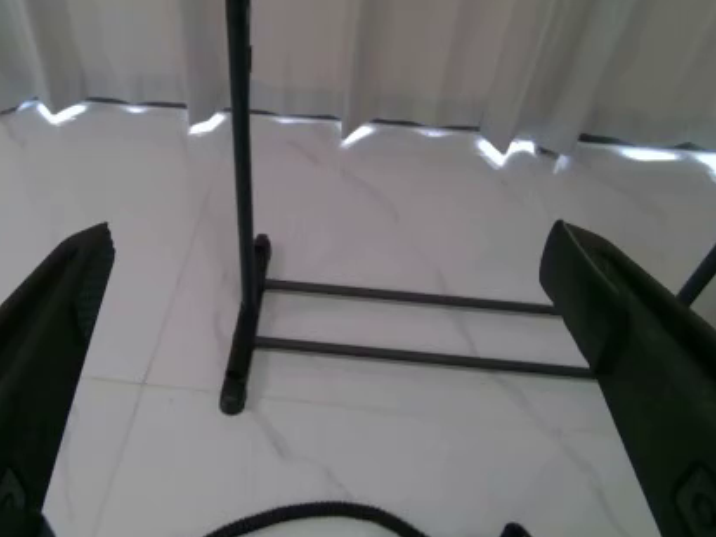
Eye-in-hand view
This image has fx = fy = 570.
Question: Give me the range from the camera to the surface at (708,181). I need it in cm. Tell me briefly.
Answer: 155.3cm or so.

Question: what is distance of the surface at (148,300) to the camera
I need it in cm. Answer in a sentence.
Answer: It's about 103.5cm away.

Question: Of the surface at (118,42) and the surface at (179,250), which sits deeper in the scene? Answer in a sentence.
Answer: The surface at (118,42) is further away.

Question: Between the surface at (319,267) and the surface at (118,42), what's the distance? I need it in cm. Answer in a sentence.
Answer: It comes to 81.2cm.

